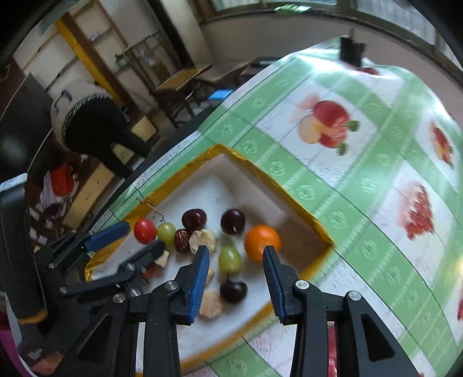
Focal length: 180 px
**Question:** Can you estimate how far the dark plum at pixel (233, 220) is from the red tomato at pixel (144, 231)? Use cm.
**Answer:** 9.9 cm

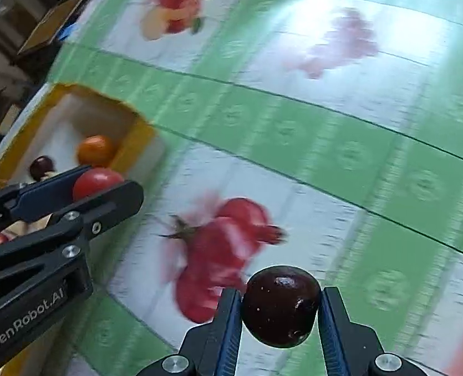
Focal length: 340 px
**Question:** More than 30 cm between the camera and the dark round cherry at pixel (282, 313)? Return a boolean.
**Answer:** false

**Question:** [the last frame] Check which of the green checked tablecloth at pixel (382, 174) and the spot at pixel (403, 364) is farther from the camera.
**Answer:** the green checked tablecloth at pixel (382, 174)

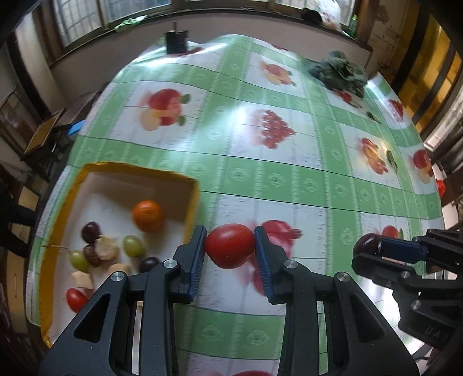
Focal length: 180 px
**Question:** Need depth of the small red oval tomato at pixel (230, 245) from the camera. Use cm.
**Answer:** 10.2 cm

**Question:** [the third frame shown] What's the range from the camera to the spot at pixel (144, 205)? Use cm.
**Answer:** 17.5 cm

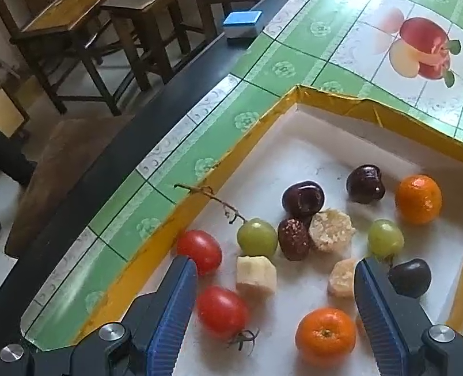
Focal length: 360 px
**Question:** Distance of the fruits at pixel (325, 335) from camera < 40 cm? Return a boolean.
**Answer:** true

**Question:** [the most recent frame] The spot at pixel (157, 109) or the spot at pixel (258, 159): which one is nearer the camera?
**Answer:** the spot at pixel (258, 159)

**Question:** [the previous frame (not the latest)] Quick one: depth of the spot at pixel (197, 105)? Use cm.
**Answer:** 28.1 cm

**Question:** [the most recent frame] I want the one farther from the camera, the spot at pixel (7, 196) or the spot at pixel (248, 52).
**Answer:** the spot at pixel (7, 196)

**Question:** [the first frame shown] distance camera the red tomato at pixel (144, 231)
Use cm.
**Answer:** 18.0 cm

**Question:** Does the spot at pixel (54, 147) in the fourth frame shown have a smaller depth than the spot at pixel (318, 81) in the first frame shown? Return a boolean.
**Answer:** false

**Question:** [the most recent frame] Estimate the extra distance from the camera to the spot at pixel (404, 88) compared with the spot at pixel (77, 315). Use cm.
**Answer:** 7.2 cm

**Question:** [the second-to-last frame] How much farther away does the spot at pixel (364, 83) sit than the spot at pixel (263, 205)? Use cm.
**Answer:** 10.6 cm

